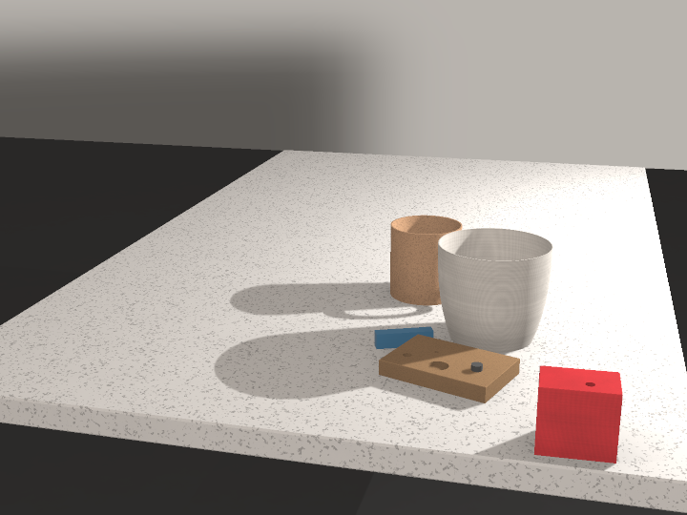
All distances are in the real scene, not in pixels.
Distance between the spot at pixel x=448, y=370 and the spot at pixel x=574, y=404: 6.8 inches
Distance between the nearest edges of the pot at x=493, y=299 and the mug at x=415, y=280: 0.7 inches
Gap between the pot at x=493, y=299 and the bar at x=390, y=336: 0.7 inches
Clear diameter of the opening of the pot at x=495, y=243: 4.9 inches
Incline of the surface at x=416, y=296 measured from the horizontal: 90°
